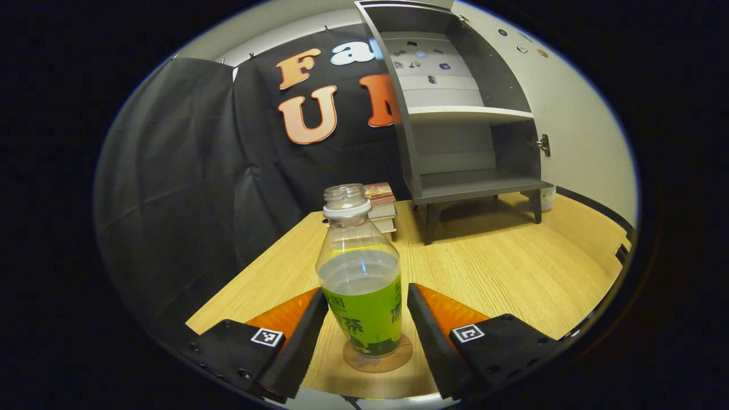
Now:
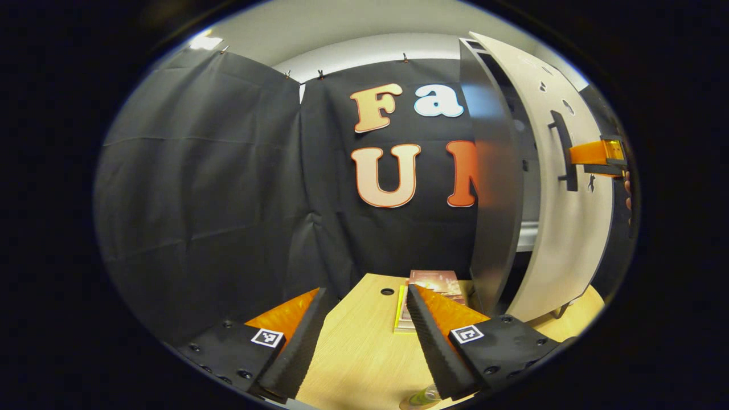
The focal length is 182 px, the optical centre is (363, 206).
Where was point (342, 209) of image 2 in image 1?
[279, 158]
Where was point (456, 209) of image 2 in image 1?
[378, 129]
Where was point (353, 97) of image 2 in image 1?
[278, 65]
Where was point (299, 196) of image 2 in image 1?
[237, 154]
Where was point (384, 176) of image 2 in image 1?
[308, 117]
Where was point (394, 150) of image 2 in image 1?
[313, 94]
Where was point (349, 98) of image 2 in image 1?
[275, 67]
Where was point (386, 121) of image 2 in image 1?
[306, 75]
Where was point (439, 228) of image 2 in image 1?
[367, 152]
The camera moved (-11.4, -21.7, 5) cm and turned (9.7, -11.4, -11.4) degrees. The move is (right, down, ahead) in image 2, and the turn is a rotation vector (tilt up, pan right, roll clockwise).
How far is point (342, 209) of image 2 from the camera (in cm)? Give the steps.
Match in image 1: (279, 158)
Lens distortion: too large to triangulate
Depth ~ 91.2 cm
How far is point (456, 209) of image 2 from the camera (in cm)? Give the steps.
Match in image 1: (378, 129)
Lens distortion: too large to triangulate
Depth ~ 67.8 cm
